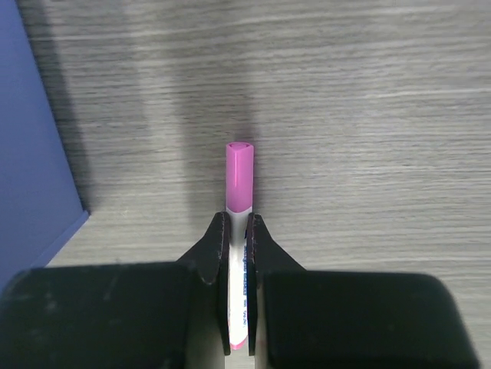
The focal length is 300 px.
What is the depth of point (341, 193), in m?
0.151
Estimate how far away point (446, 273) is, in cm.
17.0
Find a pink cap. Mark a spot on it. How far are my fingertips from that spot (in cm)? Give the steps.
Where the fingertips would meet: pixel (241, 220), depth ≈ 14.9 cm
Pink cap: pixel (239, 180), depth ≈ 13.7 cm
Ahead = object depth − fingertip depth = 13.7 − 14.9 = -1.2 cm
Right of the fingertips ≈ 0.0 cm
Down from the fingertips ≈ -2.0 cm
Distance = √(ahead² + right² + down²) = √((-1.2)² + 0.0² + (-2.0)²) = 2.3 cm
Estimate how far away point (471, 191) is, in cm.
15.0
